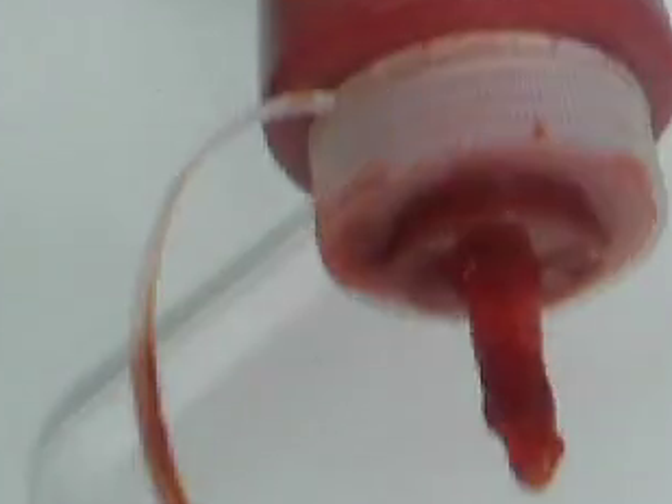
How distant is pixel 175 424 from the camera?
322mm

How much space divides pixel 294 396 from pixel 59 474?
0.225 feet

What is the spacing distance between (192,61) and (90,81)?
0.04 m

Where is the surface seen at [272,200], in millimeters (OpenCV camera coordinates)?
(-21, -17, 352)

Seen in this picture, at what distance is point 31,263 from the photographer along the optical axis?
1.148ft

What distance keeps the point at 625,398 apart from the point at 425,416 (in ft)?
0.19

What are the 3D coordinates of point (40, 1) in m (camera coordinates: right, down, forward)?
(-0.110, -0.093, 0.396)

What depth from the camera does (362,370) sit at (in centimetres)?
32.5

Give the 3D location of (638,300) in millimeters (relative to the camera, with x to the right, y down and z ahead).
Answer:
(92, 15, 329)

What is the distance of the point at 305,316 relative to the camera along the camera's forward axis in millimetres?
334

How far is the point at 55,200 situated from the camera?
1.179 ft

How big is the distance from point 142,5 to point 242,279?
0.12m

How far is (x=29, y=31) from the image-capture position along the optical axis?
0.39m

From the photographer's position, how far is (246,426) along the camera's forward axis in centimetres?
32.0

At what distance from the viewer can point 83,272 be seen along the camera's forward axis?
1.138 ft

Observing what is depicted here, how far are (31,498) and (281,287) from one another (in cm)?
9.1

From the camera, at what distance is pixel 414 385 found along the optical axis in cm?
32.2

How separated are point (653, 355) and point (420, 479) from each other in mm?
78
